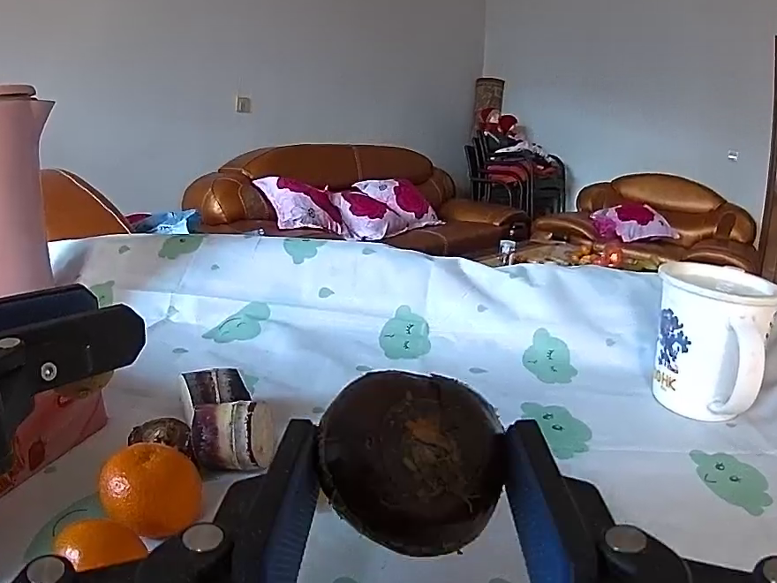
Leaving out the nearer of the white mug and the orange fruit @ 149,485 to the camera, is the orange fruit @ 149,485 the one left?
a. no
b. yes
a

If a robot mixed up left and right and fetched what it thought was the left one of the orange fruit @ 149,485 and the dark brown round fruit @ 410,449 in this image, which would it bring, the dark brown round fruit @ 410,449 or the orange fruit @ 149,485?
a. the dark brown round fruit
b. the orange fruit
a

If the white mug is nudged a bit to the left in the camera view, does the horizontal gap between it and the dark brown round fruit @ 410,449 shrink?
a. yes
b. no
a

If my eyes are on the white mug and I'm where the camera is, should I glance right or left to spot the orange fruit @ 149,485?
a. right
b. left
b

A caption banner slides in from one edge of the photo. From which edge, bottom or top, must it come to cover the white mug before the dark brown round fruit @ 410,449?
a. top
b. bottom
a

Treating the image as a 2D array with row 0 at the bottom, is the dark brown round fruit @ 410,449 in a lower-numbered row than the white mug?
a. yes
b. no
a

